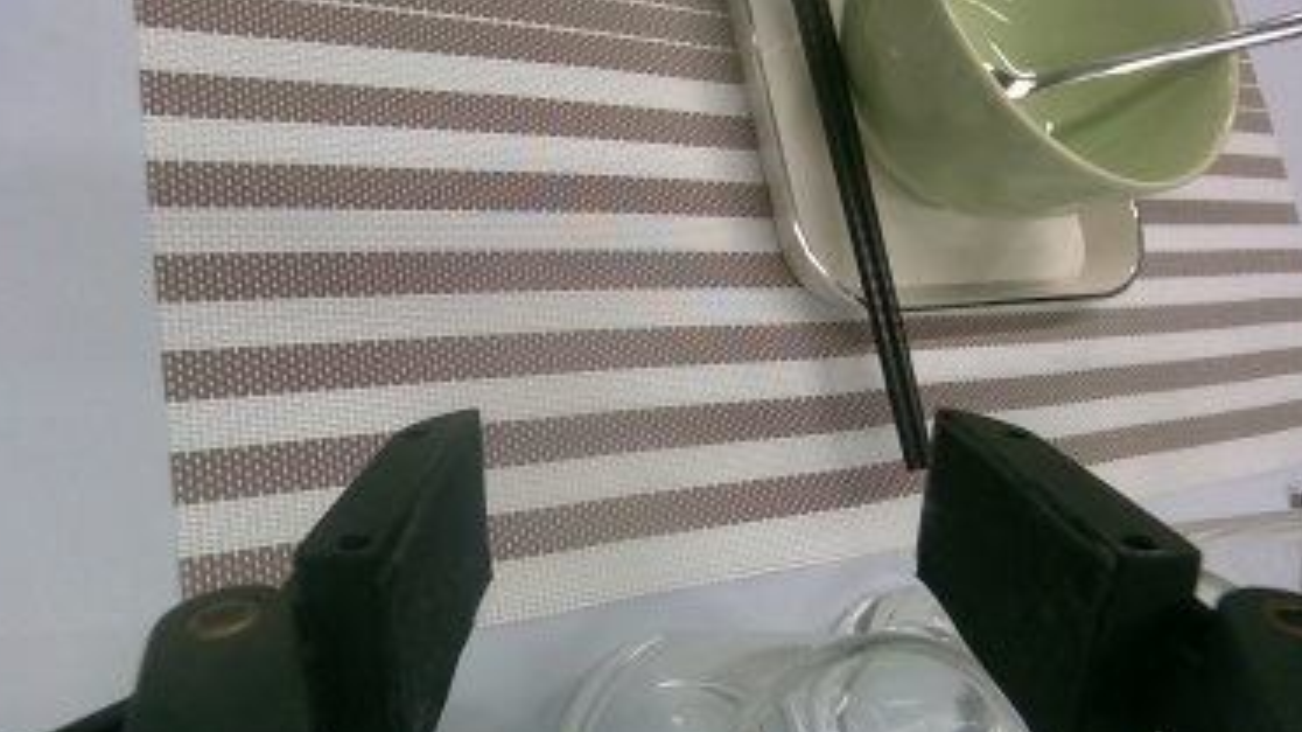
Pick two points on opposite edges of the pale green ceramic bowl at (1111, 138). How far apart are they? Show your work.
True span ~ 11.0 cm
Opposite edges: (855, 106), (1233, 106)
Span in pixels = 1233 - 855 = 378 px
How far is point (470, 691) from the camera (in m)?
0.176
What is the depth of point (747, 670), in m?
0.202
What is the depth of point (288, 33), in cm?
19.0
